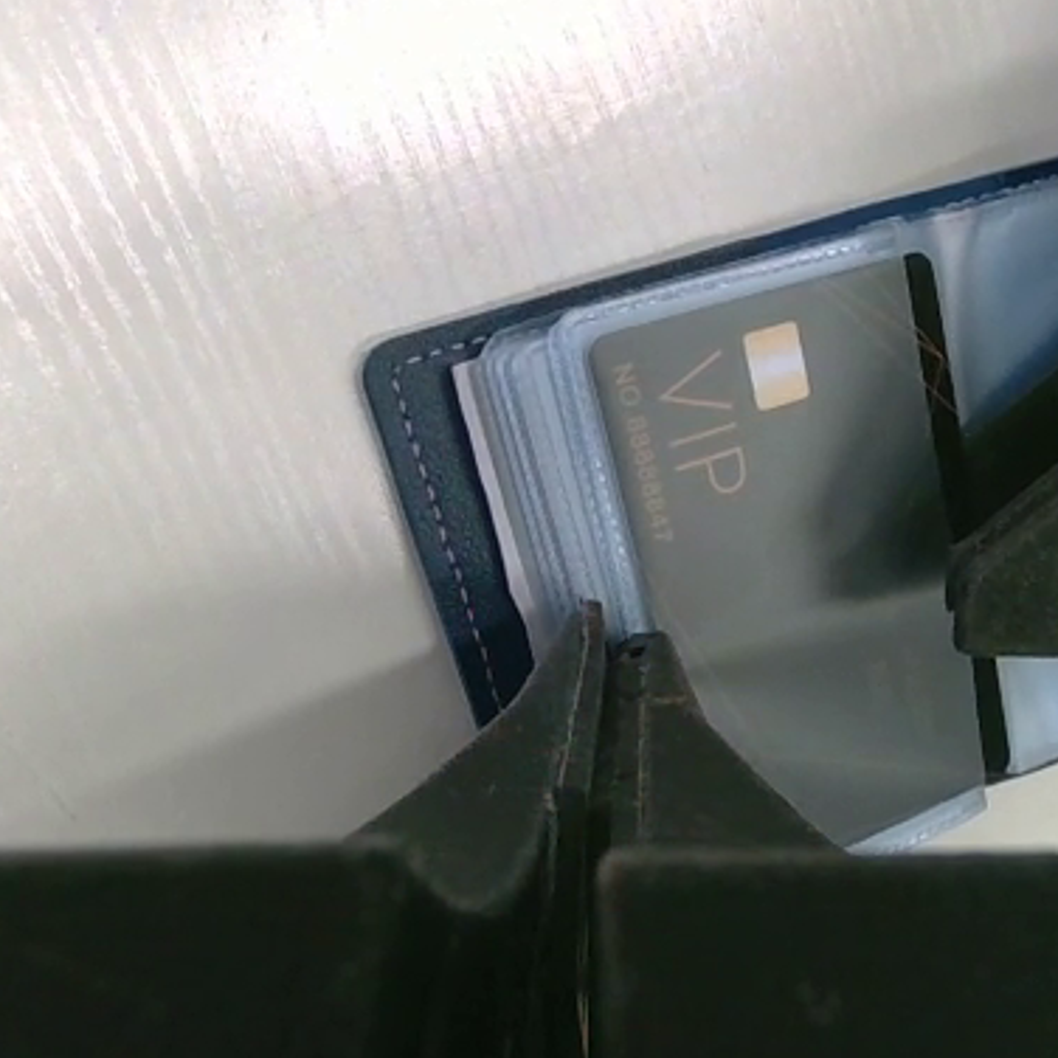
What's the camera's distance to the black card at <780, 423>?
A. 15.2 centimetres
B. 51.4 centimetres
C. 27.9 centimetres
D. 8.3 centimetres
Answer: A
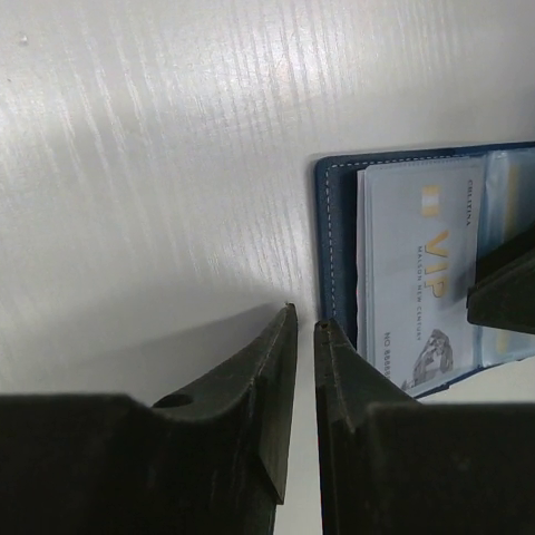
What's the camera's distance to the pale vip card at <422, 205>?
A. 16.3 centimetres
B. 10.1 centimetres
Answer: A
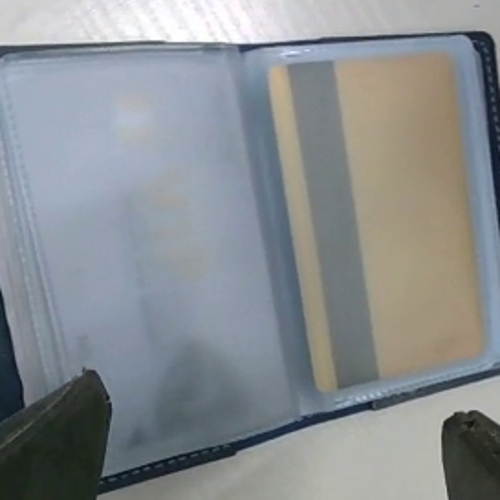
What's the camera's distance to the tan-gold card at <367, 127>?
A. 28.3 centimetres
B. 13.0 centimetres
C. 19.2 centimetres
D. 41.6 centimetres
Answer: C
